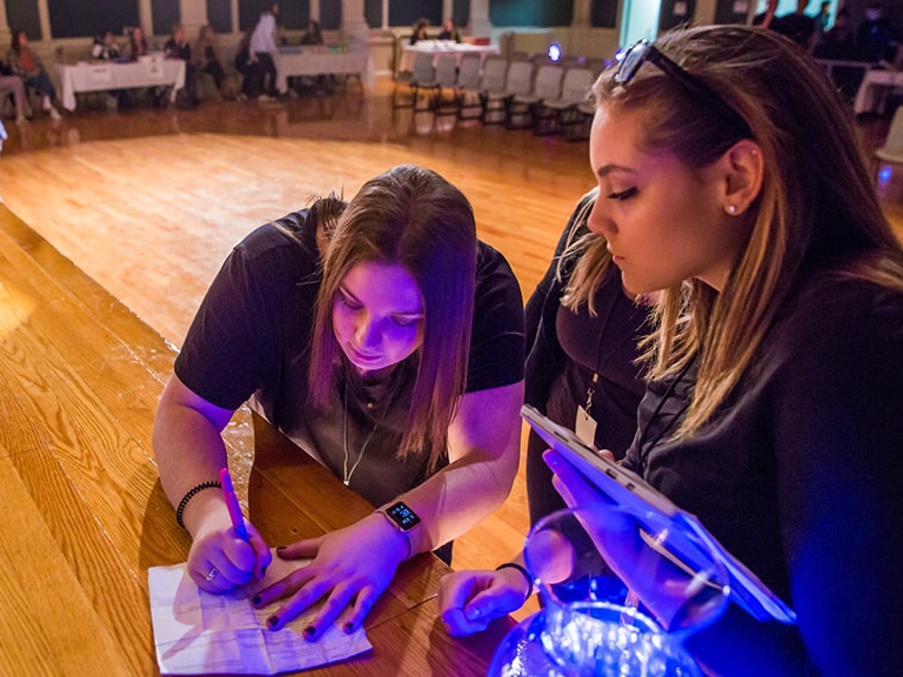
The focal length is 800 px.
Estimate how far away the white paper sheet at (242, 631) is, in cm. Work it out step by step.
Edge pixels: (151, 626), (364, 629)
Physical span ≈ 26.7 cm
Span in pixels = sqrt((364 - 151)^2 + (629 - 626)^2) = 213 px
Distance from the camera = focal length * physical span / span in pixels = 800 * 26.7 / 213 = 100.3 cm
